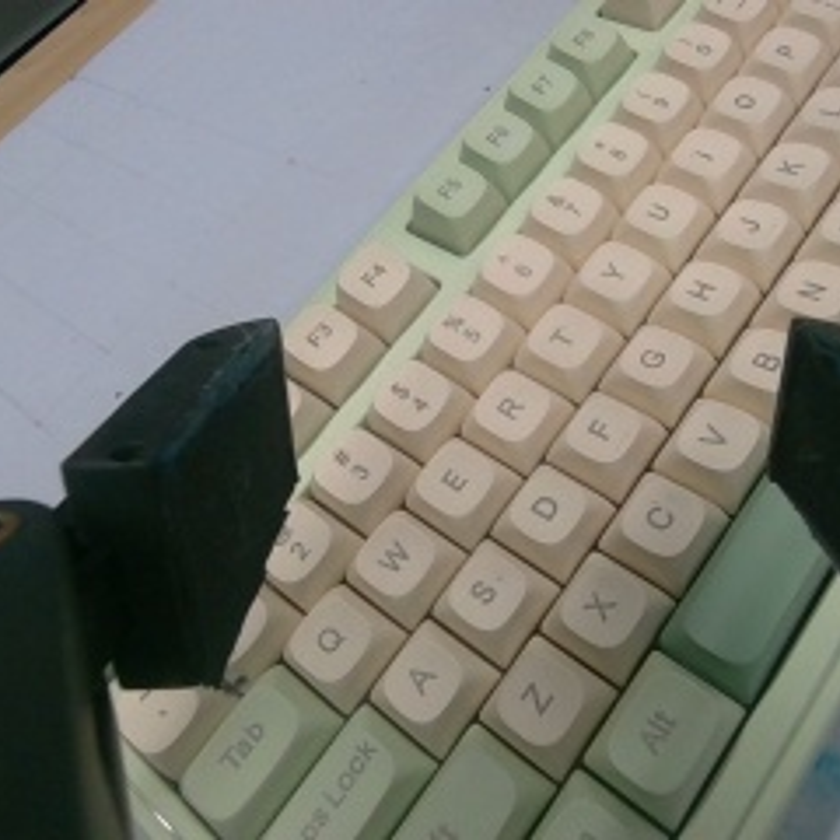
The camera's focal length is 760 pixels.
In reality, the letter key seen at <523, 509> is 0.016 metres wide.
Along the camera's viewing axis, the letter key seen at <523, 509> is 0.144 metres out.
